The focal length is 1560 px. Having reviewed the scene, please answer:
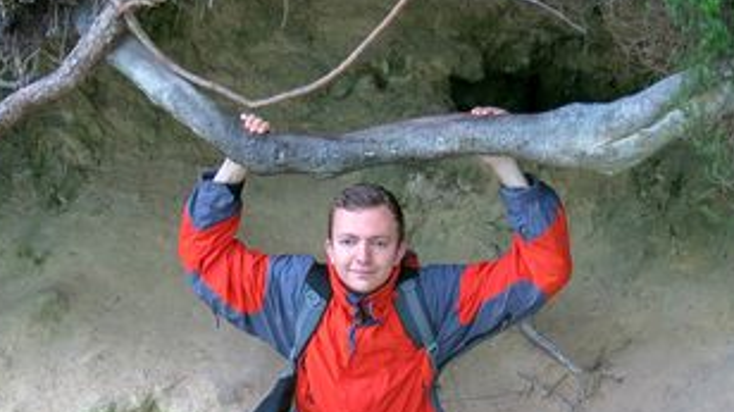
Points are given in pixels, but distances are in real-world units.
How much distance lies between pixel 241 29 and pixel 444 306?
1327 millimetres

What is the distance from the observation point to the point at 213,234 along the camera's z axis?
4.31 meters

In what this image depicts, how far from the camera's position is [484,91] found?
5304 mm

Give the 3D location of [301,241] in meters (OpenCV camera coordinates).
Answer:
(-0.22, 0.12, 5.22)

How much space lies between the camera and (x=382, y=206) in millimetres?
4176

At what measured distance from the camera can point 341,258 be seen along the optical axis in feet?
13.8

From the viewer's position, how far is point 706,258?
4938 millimetres

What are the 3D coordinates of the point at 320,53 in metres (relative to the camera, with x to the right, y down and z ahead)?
(-0.15, -0.50, 5.17)

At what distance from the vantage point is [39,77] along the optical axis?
4.68m

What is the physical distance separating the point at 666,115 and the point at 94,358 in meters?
2.07

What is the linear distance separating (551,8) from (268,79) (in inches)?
39.5

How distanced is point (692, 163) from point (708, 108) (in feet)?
2.84

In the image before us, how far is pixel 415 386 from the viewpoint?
4390 mm

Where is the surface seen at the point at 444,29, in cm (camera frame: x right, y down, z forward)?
(25, -58, 514)

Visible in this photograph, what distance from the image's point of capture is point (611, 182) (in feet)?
16.6

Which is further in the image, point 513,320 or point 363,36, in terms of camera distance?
point 363,36

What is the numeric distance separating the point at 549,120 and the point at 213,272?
3.34 feet

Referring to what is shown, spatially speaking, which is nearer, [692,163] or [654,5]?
[654,5]

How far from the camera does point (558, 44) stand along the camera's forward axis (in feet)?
16.7

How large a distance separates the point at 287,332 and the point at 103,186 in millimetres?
1205
